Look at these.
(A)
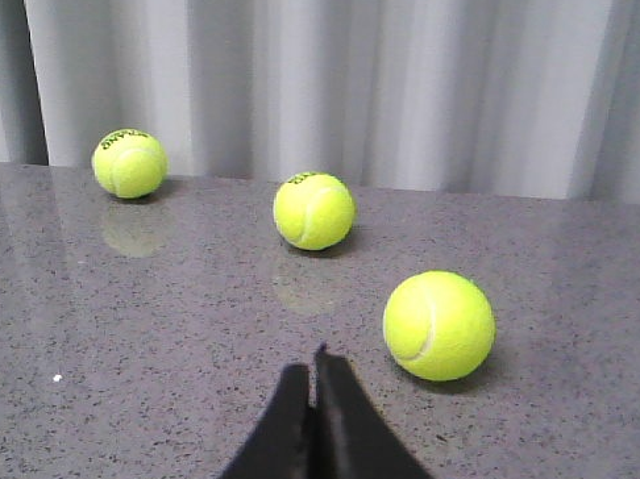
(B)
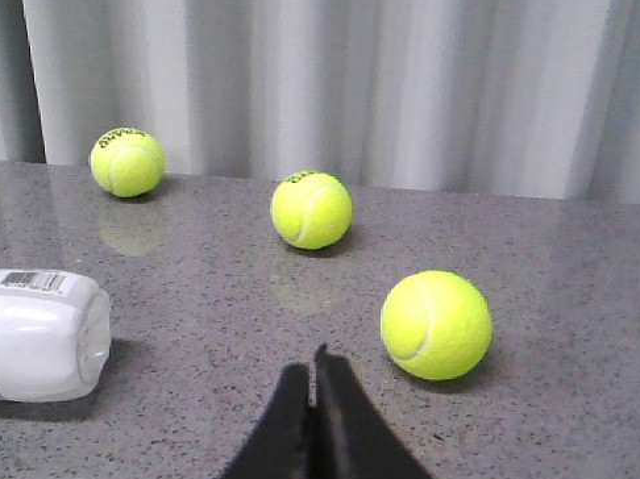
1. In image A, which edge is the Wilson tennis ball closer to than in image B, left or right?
left
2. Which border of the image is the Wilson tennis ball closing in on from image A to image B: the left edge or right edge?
right edge
